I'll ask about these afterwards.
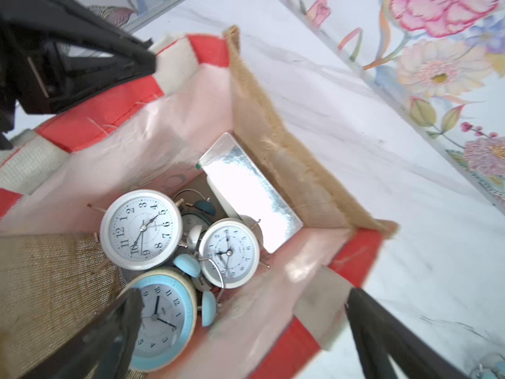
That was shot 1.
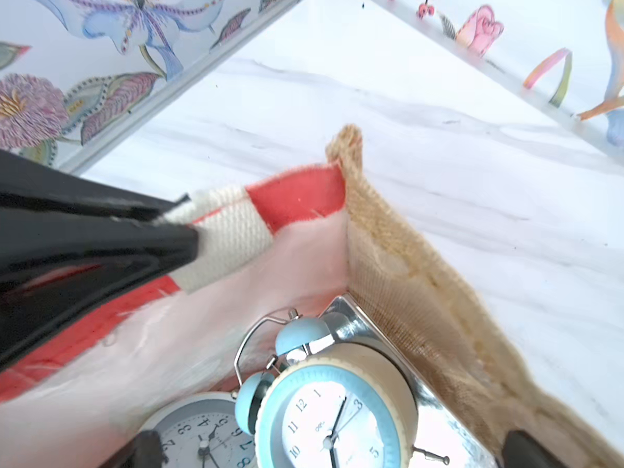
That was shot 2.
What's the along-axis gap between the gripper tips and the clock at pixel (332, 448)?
approx. 5.5 cm
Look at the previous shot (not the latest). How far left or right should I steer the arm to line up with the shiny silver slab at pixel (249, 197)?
right 0.5 cm
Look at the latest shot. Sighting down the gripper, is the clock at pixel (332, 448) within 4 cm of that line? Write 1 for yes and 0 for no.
0
